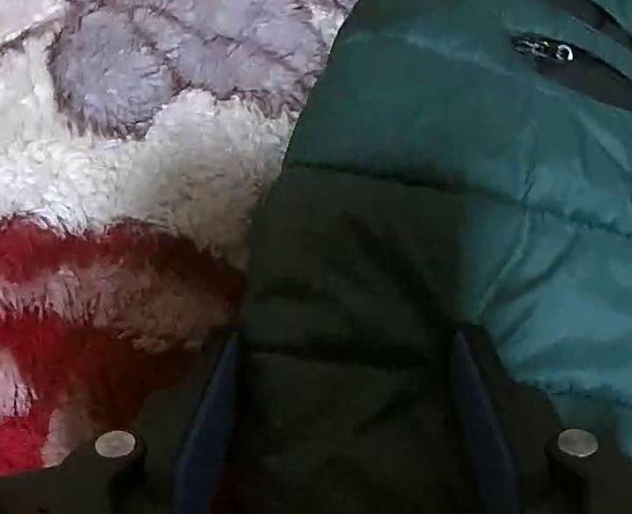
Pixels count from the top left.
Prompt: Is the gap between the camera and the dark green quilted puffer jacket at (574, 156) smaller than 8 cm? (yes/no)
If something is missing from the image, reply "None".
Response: no

